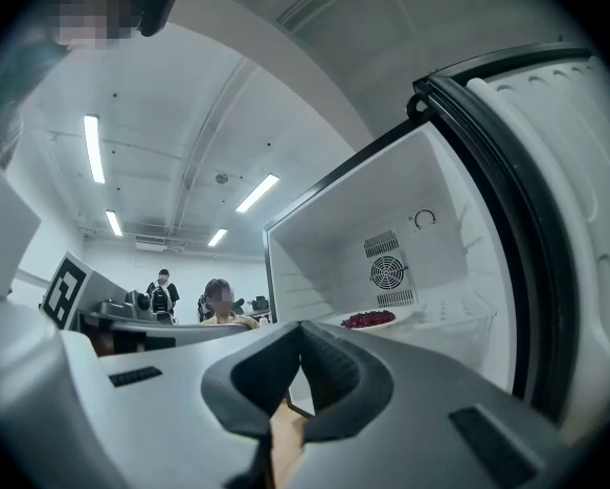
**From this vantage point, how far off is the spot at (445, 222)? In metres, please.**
0.268 metres

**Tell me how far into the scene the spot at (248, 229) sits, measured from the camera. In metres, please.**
4.673 metres

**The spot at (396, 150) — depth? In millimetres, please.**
179 millimetres

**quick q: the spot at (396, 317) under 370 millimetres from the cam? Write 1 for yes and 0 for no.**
1

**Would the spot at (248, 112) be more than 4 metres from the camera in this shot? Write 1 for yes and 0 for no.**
0

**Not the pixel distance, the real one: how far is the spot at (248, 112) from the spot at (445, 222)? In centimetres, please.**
268.5 centimetres

